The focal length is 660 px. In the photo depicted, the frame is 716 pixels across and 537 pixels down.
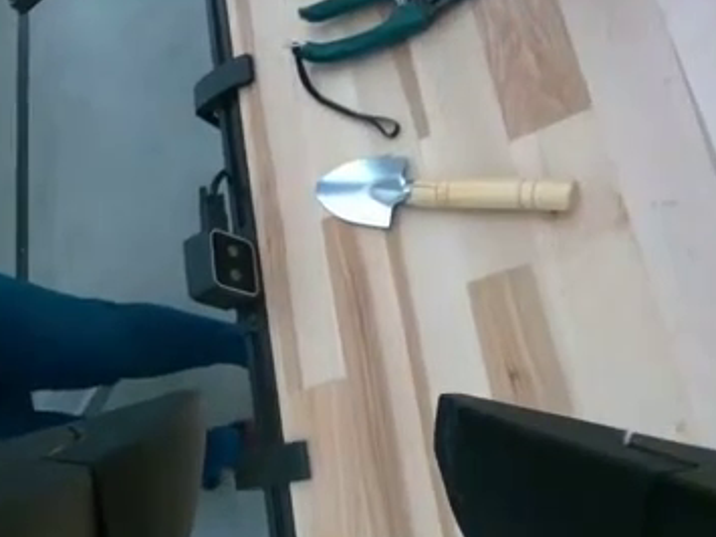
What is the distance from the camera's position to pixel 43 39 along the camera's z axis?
7.279 feet

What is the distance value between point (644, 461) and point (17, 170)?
7.816ft

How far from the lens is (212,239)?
430mm

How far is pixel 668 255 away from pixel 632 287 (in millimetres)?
22

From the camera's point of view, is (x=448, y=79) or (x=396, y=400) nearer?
(x=396, y=400)

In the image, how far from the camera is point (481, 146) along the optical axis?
0.41 metres

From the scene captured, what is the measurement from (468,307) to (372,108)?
0.16 metres

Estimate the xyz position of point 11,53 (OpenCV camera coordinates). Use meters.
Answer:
(-1.287, -0.803, 2.316)

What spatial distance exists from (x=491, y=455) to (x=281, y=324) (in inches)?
14.32

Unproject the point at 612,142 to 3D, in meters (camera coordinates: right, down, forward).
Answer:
(0.133, -0.066, 0.375)

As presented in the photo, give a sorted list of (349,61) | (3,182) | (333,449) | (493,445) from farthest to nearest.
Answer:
(3,182) > (349,61) > (333,449) > (493,445)

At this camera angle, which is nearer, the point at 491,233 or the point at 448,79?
the point at 491,233

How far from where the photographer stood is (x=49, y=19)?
2227 mm

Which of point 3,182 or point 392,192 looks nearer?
point 392,192

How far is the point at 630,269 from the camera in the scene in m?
0.35

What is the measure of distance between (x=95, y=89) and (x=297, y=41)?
1.71m

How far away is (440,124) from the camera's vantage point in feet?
1.40

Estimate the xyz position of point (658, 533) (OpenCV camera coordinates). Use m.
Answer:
(0.028, 0.025, 0.065)

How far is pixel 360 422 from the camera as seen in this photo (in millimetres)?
402

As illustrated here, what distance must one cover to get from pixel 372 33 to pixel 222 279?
0.631 feet

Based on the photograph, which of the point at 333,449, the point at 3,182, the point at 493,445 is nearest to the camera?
the point at 493,445

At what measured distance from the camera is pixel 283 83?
0.50 meters

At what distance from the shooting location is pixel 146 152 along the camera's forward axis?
1782mm
